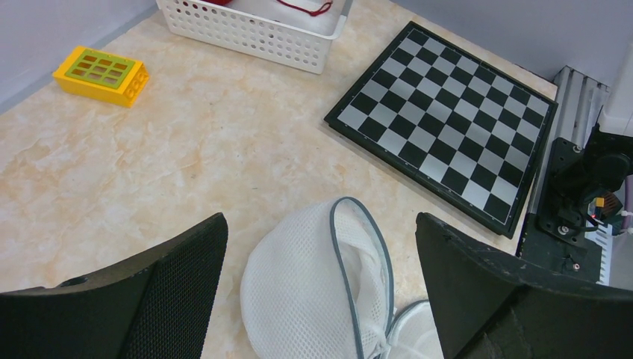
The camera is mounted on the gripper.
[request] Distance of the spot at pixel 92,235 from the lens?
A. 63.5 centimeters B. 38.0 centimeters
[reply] B.
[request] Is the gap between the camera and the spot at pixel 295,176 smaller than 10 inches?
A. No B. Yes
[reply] A.
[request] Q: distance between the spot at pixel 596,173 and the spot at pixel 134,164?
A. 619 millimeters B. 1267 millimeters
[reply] A.
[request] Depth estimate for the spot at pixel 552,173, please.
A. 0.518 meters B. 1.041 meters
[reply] A.
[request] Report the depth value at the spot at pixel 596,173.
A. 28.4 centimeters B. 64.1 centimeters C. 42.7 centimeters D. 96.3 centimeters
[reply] C.
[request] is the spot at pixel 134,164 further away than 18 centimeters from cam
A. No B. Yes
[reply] B.
